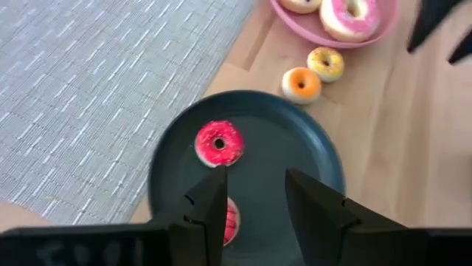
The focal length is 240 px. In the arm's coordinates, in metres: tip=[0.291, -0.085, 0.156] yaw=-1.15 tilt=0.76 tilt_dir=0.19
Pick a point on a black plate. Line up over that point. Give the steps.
Black plate: at (310, 159)
Where the gripper would land: (216, 210)
Error right in the image ≈ 0.108 m
Error up in the image ≈ 0.058 m
Image right, in the arm's axes = (cos(yaw), sin(yaw)) = (cos(-1.15), sin(-1.15)) = (0.408, -0.913)
Image up, in the arm's axes = (-sin(yaw), cos(yaw)) = (0.913, 0.408)
Move = error right × image right + error up × image up = 0.108 × (0.408, -0.913) + 0.058 × (0.913, 0.408) = (0.097, -0.075) m
Goal = tip + move = (0.291, -0.085) + (0.097, -0.075) = (0.388, -0.160) m
Distance to move = √(0.097² + (-0.075)²) = 0.123 m
Lined up already (within 0.02 m)? 0.123 ≥ 0.02, so no
